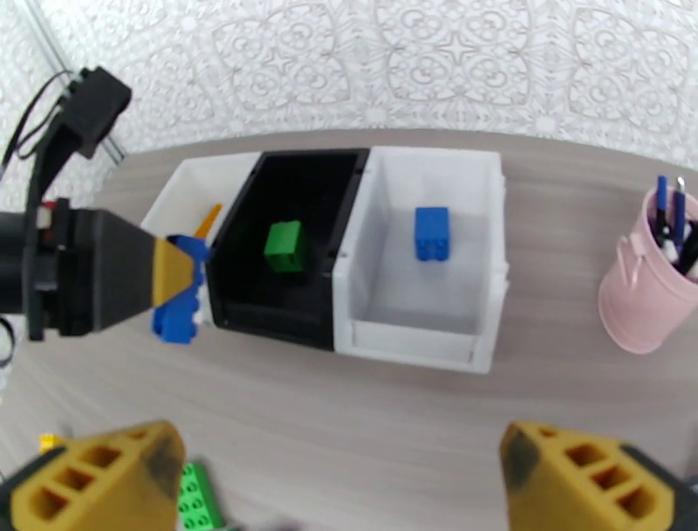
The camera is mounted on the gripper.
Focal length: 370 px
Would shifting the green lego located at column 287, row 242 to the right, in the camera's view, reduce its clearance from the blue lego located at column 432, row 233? yes
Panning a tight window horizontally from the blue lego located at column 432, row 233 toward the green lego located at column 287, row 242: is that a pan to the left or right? left
